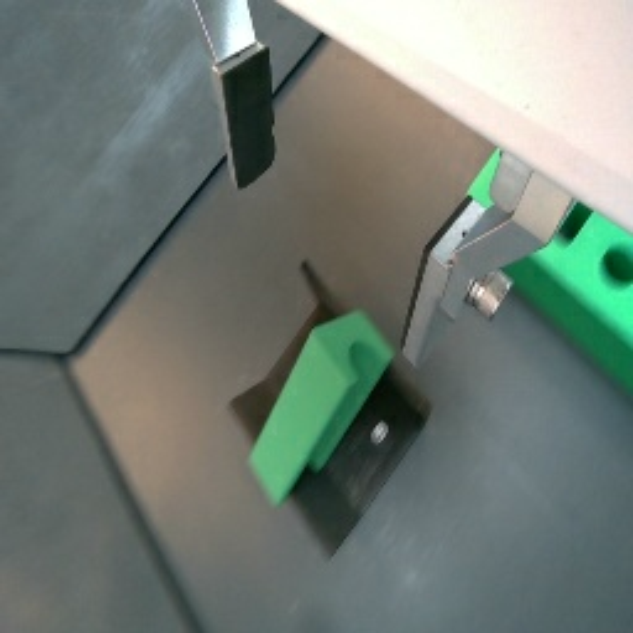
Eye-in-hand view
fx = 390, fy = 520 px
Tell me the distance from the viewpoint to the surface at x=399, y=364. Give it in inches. Close to 12.9 in.
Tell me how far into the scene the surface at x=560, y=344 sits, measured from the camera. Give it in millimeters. Approximately 303 mm.
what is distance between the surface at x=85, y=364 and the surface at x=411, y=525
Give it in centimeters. About 34.2 cm.
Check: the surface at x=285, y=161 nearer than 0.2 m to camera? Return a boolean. false
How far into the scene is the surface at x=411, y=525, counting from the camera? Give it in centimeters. 29.9 cm or so.
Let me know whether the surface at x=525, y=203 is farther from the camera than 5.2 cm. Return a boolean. true
